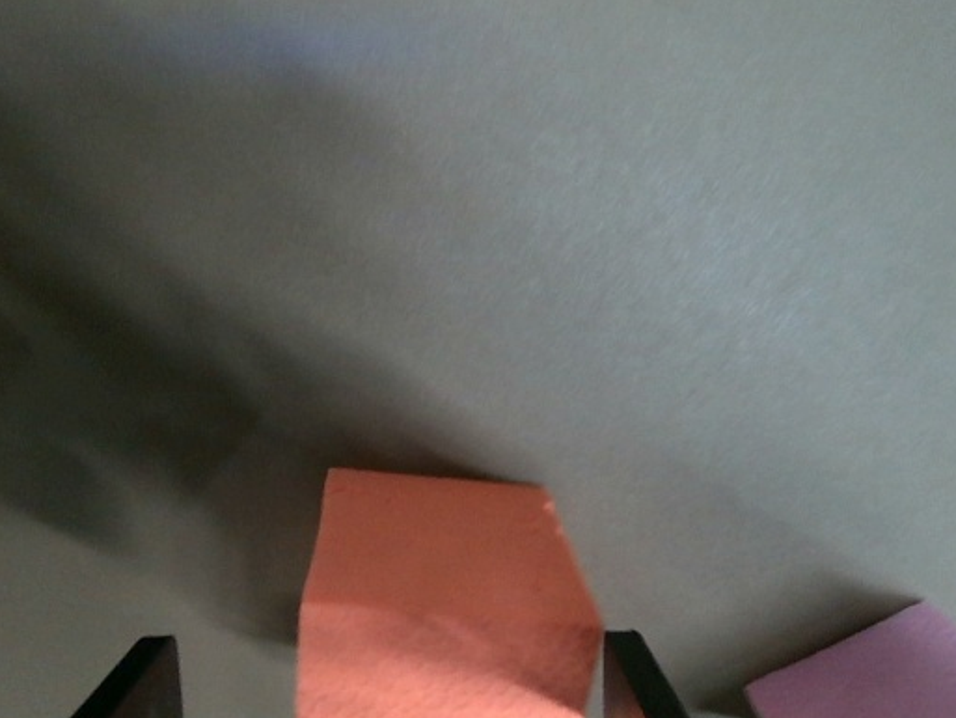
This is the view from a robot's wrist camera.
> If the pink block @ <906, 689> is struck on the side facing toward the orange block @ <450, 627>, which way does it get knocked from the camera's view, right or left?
Right.
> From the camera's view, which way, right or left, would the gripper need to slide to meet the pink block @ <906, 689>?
Right.
